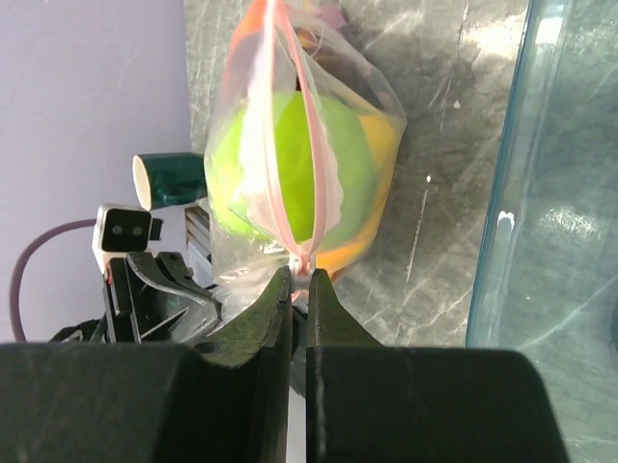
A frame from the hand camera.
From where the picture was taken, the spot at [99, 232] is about 33.0 cm away.
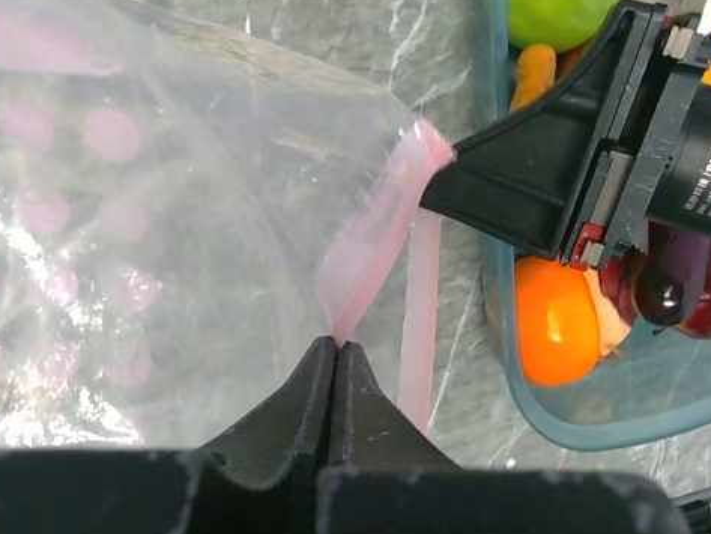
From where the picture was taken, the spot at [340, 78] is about 36.6 cm away.
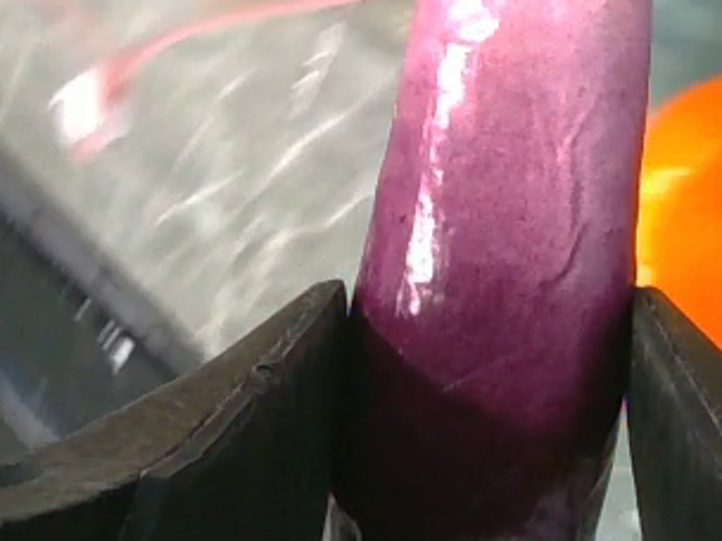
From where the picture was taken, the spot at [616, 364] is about 13.1 cm away.
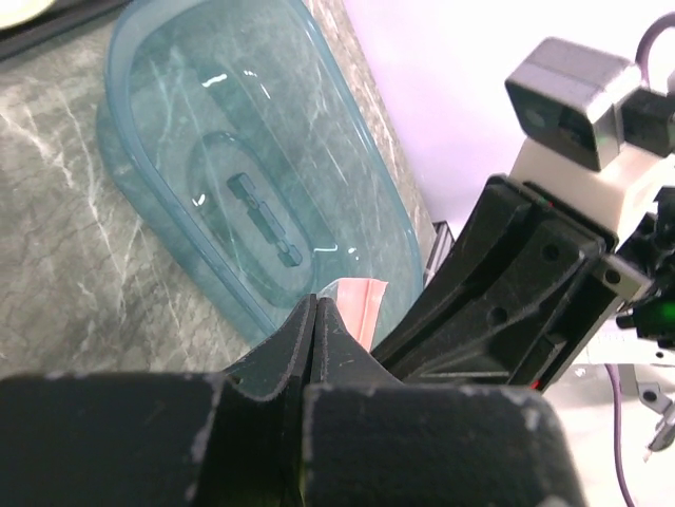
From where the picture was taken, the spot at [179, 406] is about 3.2 cm away.
